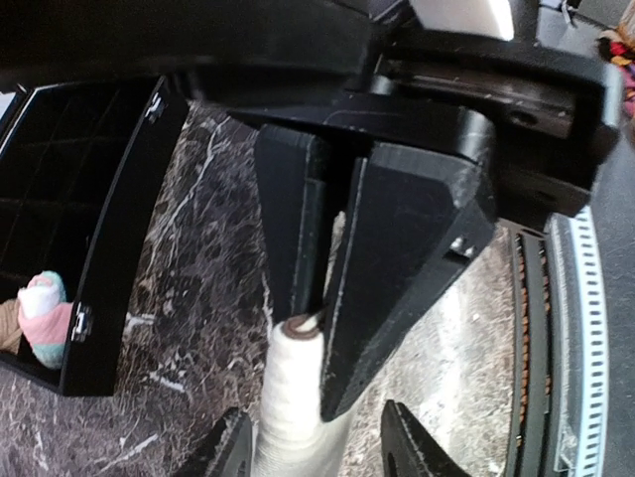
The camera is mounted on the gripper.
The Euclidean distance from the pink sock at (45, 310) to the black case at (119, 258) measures 9.0cm.
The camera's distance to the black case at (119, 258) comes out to 28.7cm.
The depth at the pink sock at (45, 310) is 21.3cm.
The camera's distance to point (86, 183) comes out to 31.3cm.
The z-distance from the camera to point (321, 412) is 8.8cm.
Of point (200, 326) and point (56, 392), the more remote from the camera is point (200, 326).
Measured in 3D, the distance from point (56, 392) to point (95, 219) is 17.1cm.
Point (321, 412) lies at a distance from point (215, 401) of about 22.0cm.
